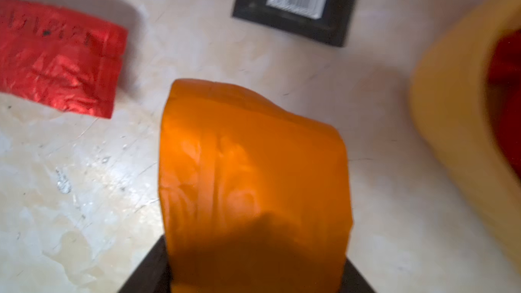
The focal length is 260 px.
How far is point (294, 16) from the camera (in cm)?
17.3
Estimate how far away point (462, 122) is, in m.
0.124
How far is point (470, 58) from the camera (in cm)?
11.8
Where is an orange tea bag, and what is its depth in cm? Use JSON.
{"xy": [253, 168], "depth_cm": 6.9}
